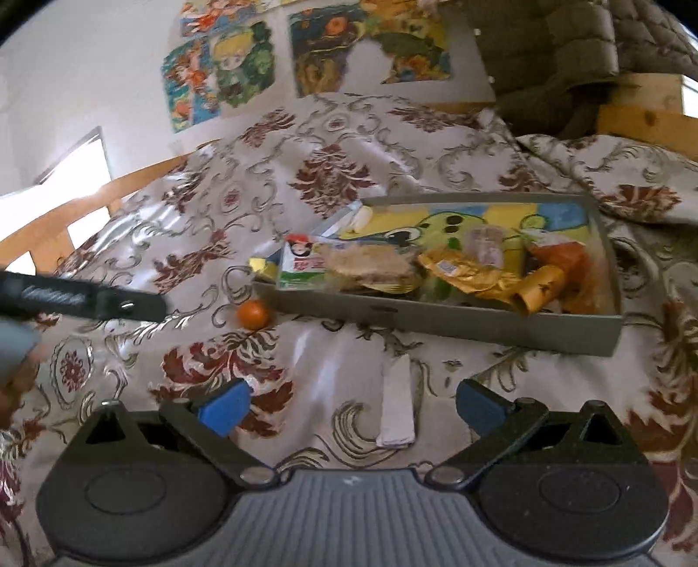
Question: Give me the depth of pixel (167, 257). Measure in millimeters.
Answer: around 490 mm

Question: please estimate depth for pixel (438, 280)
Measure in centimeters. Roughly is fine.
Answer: around 28 cm

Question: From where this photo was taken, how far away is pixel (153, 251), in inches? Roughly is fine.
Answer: around 19 in

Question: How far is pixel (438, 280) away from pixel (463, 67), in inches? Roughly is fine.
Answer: around 38 in

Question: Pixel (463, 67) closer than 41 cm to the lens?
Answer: no

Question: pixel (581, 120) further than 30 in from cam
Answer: no

